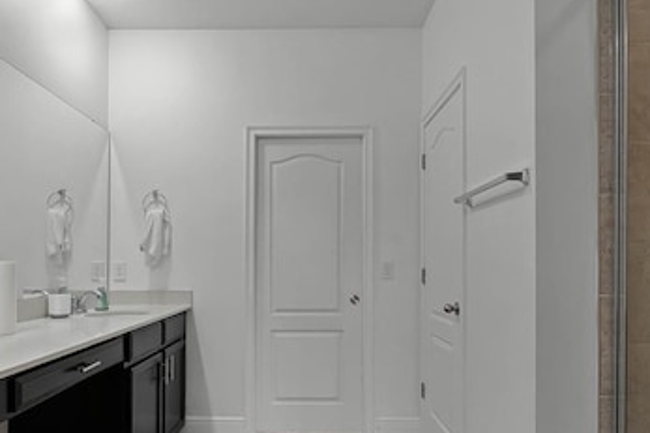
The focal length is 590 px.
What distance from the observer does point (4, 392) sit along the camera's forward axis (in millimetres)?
1394

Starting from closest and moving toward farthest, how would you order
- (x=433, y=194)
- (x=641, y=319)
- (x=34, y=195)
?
(x=641, y=319), (x=34, y=195), (x=433, y=194)

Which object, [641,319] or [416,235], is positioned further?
[416,235]

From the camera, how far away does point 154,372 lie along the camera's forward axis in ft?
9.30

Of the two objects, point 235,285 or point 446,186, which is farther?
point 235,285

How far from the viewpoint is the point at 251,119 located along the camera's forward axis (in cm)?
370

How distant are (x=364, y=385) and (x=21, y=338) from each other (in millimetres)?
2159

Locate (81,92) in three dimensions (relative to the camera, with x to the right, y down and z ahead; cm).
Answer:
(-136, -68, 327)

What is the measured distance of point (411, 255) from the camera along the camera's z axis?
3.65 metres

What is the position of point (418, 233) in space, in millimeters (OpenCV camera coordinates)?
(576, 114, 3654)

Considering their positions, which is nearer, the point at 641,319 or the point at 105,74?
the point at 641,319

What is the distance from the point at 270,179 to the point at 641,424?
2.52m

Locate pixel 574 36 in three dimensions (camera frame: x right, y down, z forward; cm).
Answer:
(78, -56, 193)

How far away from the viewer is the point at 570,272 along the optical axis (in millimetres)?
1862

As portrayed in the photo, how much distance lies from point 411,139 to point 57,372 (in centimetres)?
259

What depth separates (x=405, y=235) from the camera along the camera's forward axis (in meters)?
3.66

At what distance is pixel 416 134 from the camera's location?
146 inches

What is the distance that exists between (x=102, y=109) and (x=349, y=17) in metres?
1.59

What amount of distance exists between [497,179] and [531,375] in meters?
0.72

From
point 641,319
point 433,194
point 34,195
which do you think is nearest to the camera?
point 641,319

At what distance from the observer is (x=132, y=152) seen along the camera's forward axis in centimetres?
367

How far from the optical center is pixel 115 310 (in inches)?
132

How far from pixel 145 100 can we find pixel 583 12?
262cm
